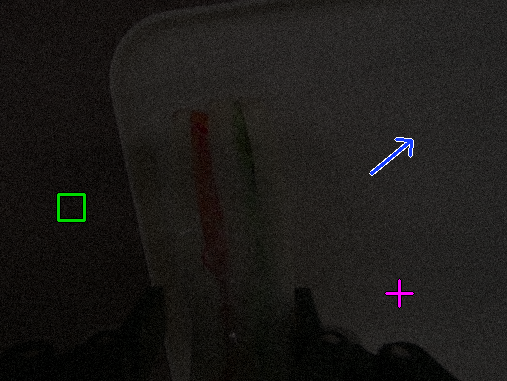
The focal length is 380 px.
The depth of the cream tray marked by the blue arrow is 19.2 cm.
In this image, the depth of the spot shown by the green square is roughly 21.9 cm.
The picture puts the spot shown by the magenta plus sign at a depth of 21.5 cm.
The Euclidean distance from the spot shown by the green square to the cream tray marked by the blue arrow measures 19.3 cm.
